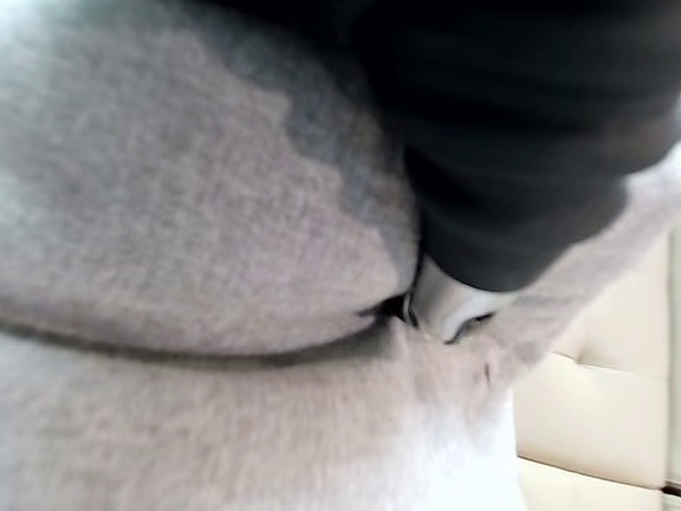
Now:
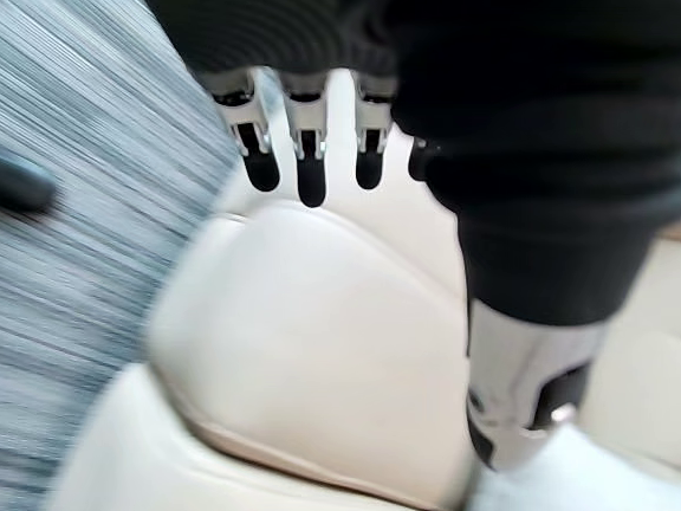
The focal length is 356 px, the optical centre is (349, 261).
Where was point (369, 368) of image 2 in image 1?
hidden
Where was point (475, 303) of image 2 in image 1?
on the gripper
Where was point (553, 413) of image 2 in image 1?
on the gripper
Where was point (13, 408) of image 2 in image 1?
out of view
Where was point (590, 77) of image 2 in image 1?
on the gripper
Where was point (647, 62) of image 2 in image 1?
on the gripper
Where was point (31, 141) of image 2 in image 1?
out of view
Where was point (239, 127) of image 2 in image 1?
moved
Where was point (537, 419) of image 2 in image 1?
on the gripper
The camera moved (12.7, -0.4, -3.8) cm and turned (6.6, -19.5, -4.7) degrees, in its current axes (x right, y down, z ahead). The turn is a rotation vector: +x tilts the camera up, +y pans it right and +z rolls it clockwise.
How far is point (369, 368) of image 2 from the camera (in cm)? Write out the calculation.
In image 1: hidden, so can't triangulate
Depth by eye ≈ 29.7 cm
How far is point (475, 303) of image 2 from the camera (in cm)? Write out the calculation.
In image 1: it moves with the camera, so can't triangulate
Depth by eye ≈ 7.0 cm
